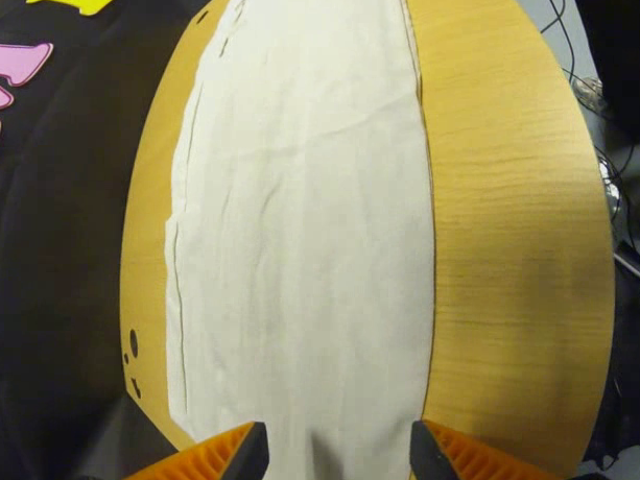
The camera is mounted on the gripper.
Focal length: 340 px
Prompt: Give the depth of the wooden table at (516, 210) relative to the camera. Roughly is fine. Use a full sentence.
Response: From the viewpoint of this photo, the wooden table at (516, 210) is 4in away.

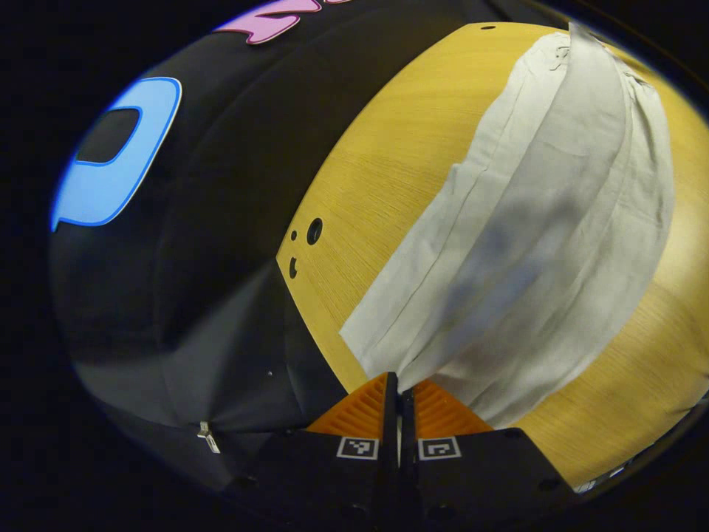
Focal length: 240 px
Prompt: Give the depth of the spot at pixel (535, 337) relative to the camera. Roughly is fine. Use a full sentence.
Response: From the viewpoint of this photo, the spot at pixel (535, 337) is 5in away.

